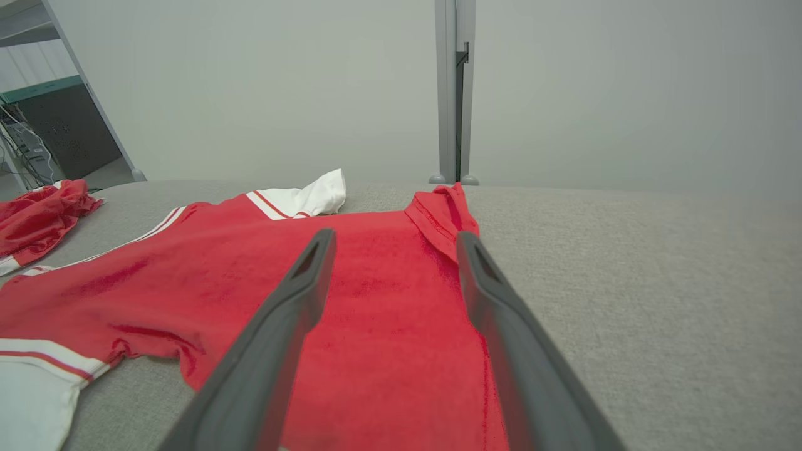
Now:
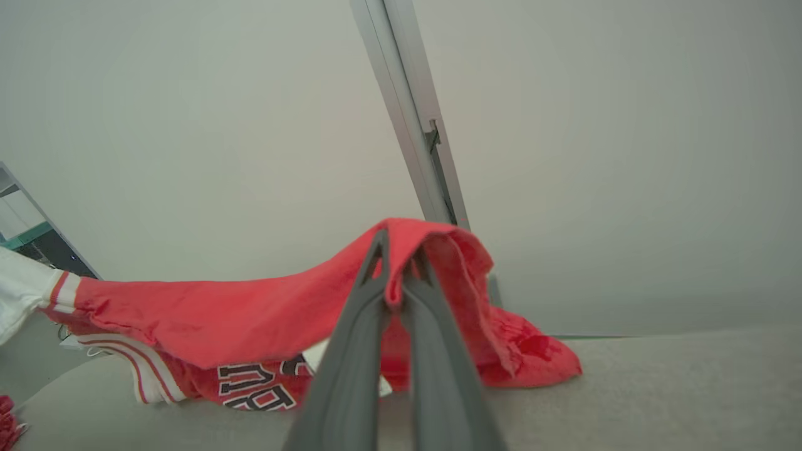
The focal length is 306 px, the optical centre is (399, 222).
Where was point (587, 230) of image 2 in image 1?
[555, 154]
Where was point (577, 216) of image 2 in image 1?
[551, 141]
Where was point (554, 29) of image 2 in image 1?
out of view
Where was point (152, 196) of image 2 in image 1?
[205, 65]
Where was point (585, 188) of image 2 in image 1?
[561, 119]
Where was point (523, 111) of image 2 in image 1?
[532, 49]
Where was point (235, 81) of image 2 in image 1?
out of view
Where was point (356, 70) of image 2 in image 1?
out of view
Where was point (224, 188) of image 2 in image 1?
[278, 68]
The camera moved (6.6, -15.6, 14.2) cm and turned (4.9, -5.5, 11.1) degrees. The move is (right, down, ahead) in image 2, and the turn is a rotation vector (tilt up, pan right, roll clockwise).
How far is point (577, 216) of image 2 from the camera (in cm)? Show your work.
In image 1: (551, 141)
Lens distortion: small
Without the rotation = (551, 141) rotated by (-4.9, 5.5, -11.1) degrees = (568, 134)
Disparity in y = 134 - 216 = -82 px
Pixels from centre = 134 - 222 = -88 px
Depth = (focal length × move down - pixels from centre × move ahead) / disparity = (306 × (-15.6) - (-88) × 14.2) / (-82) = (-4773.6 - (-1249.6)) / (-82) = -3524 / (-82) = 43.0 cm
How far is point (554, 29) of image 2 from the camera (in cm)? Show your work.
In image 1: out of view, so can't triangulate
Depth by eye ≈ 31.8 cm
